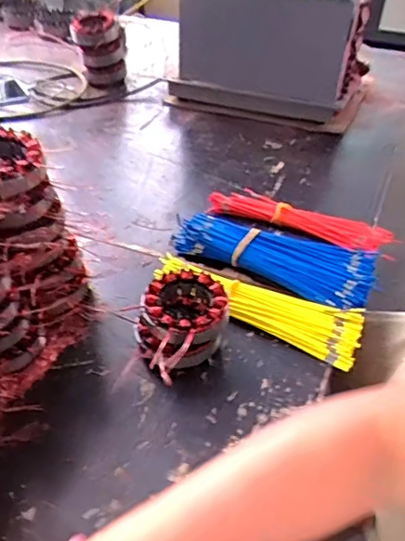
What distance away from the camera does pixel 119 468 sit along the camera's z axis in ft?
1.470

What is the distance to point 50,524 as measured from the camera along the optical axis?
409mm

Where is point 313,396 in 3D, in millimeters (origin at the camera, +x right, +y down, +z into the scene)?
(109, 124, 512)

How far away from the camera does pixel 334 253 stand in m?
0.645

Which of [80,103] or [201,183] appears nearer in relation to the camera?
[201,183]

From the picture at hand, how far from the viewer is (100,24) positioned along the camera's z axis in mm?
1010

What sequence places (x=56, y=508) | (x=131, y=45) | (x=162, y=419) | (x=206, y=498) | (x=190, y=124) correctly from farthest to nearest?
(x=131, y=45), (x=190, y=124), (x=162, y=419), (x=56, y=508), (x=206, y=498)

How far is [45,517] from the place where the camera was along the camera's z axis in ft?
1.359

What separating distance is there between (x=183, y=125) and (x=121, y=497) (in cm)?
71.7

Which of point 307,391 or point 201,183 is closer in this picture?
point 307,391

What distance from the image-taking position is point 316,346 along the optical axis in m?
0.554

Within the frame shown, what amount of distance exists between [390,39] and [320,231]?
218.4 cm

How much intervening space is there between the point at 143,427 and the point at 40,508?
0.116 m

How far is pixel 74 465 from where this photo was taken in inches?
17.76

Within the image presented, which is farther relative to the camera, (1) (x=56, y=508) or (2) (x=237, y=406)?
(2) (x=237, y=406)

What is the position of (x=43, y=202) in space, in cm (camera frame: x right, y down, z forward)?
(-15.3, -6.5, 50.9)

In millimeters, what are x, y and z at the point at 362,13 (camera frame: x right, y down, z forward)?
(260, -415, 922)

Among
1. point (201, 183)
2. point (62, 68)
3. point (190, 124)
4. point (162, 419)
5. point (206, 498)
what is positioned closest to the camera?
point (206, 498)

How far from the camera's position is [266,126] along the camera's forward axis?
0.956 m

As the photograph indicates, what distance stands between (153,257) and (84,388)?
210 millimetres

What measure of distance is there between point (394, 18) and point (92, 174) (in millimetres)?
2107

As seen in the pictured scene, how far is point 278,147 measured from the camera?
2.966 ft

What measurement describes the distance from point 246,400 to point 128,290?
20.6 centimetres
